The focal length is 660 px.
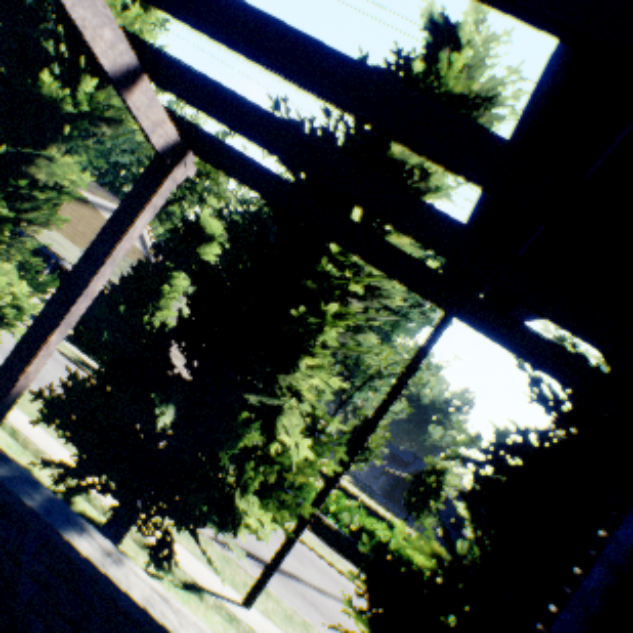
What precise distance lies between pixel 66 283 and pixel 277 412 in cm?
657

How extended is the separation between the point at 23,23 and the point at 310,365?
63439 millimetres

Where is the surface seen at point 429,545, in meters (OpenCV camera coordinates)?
(1.74, 3.69, 11.00)

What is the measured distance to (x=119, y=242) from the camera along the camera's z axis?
3.79 metres

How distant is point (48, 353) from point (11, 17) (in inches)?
2615

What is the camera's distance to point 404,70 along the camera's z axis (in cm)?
1014

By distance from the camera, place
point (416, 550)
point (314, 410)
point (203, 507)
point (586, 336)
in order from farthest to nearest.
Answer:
point (416, 550), point (314, 410), point (203, 507), point (586, 336)

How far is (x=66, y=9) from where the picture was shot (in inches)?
95.8

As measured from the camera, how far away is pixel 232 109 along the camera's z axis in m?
3.11

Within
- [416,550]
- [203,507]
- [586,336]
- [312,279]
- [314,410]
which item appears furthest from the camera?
[416,550]

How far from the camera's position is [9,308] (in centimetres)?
1142

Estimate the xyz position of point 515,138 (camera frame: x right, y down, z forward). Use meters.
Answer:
(0.63, -0.59, 2.28)

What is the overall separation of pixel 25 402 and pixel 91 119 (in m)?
6.77

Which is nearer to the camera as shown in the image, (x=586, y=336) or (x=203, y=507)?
(x=586, y=336)

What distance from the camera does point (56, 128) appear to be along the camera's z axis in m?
11.1

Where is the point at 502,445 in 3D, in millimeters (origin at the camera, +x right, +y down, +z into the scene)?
(2795, 1991, 10736)

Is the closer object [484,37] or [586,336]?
[586,336]

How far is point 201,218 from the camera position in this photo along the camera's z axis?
106ft

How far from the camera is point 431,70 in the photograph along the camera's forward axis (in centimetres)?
1097

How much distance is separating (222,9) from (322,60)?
0.42 metres

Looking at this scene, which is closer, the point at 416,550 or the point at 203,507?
the point at 203,507

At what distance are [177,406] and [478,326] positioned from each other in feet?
20.3

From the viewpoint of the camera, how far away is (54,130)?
1111cm
